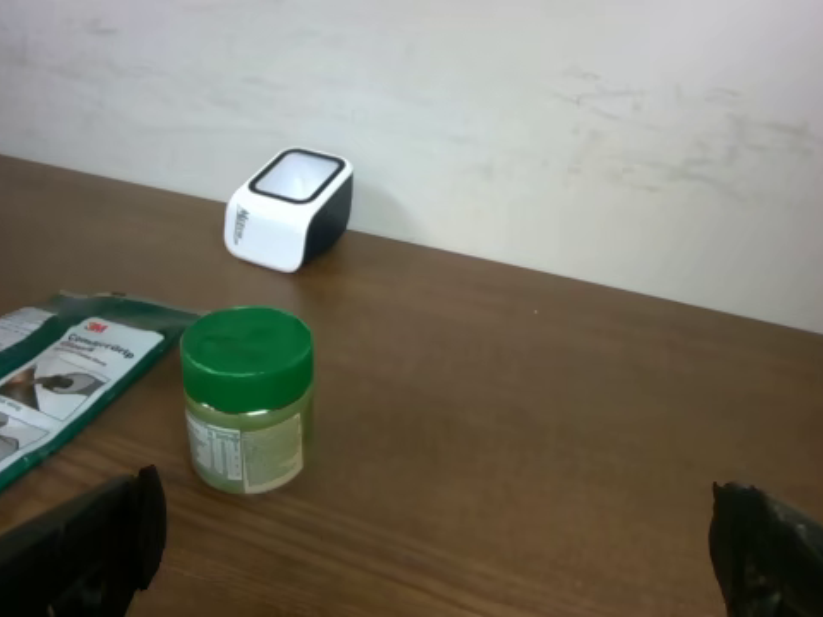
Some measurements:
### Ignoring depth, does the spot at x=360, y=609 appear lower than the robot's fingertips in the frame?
Yes.

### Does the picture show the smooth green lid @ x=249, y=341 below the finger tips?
No.

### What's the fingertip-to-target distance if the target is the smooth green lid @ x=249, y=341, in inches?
8.2 inches.

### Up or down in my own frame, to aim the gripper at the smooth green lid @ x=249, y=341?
Down.

